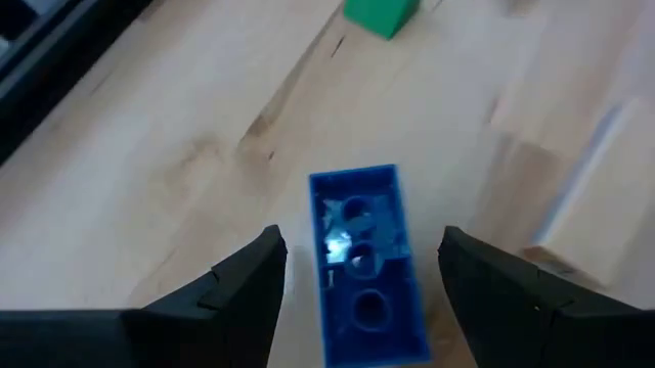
Give me the depth of the blue brick at 364,260.
A. 77 millimetres
B. 112 millimetres
B. 112 millimetres
Could you tell me how far apart the spot at 202,126 and the blue brick at 364,260 really are?
A. 213 millimetres
B. 145 millimetres
C. 99 millimetres
C. 99 millimetres
Along the viewing direction, how far away is the spot at 5,111?
A. 151 millimetres
B. 580 millimetres
C. 370 millimetres
D. 236 millimetres
A. 151 millimetres
Depth reading at the spot at 202,126?
A. 155 millimetres
B. 318 millimetres
A. 155 millimetres
Distance from camera: which is greater, the spot at 231,286 or the spot at 111,85?
A. the spot at 231,286
B. the spot at 111,85
B. the spot at 111,85
Camera distance of the spot at 536,113?
A. 206 millimetres
B. 293 millimetres
C. 102 millimetres
D. 145 millimetres
D. 145 millimetres
If I'm looking through this camera, how far away is the spot at 546,79?
A. 150 millimetres
B. 295 millimetres
C. 580 millimetres
A. 150 millimetres
In this picture, how far from the camera is the spot at 570,83?
A. 98 millimetres
B. 149 millimetres
C. 226 millimetres
B. 149 millimetres
